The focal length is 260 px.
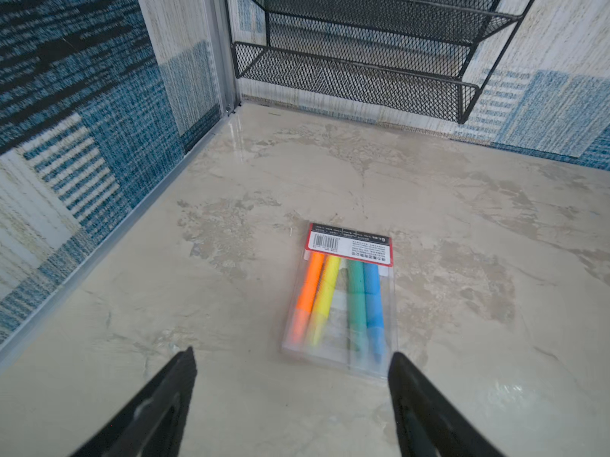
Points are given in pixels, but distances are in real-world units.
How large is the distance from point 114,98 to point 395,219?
0.382 meters

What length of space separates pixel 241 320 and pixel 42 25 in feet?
1.049

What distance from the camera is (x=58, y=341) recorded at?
0.218 meters

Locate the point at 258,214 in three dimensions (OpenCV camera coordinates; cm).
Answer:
(-6.0, -1.7, 32.2)

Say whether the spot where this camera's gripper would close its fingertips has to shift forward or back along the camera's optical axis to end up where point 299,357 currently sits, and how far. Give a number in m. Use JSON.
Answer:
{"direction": "forward", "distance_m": 0.129}

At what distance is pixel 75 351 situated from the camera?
0.701 ft

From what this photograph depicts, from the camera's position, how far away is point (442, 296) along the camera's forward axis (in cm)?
27.0

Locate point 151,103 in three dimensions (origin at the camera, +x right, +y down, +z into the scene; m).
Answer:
(-0.227, -0.173, 0.359)

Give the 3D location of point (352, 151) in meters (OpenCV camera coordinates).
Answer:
(0.075, -0.117, 0.415)

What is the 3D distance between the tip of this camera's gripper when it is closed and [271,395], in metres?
0.137

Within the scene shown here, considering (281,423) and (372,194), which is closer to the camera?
(281,423)

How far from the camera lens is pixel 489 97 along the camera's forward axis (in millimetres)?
427

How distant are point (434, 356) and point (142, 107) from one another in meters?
0.449

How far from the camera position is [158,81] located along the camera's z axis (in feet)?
1.189

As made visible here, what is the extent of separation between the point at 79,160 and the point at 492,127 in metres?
0.616

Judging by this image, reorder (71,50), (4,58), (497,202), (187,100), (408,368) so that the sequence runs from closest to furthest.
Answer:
(408,368), (4,58), (71,50), (497,202), (187,100)

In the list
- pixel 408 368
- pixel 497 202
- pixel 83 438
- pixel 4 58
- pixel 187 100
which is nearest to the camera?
pixel 408 368

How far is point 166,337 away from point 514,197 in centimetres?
45.3

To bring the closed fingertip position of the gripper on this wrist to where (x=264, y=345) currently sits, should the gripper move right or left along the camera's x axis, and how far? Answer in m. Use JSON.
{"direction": "left", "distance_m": 0.030}

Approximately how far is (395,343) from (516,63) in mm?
427

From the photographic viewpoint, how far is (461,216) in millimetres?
340

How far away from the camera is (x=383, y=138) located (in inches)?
17.52

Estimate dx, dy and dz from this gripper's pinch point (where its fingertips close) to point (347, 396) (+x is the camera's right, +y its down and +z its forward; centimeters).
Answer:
(4.0, 7.7, 11.6)

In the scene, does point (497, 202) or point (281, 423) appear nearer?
point (281, 423)

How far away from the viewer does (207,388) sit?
20.6 centimetres

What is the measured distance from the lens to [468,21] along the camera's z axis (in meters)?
0.352

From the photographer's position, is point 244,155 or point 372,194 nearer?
point 372,194
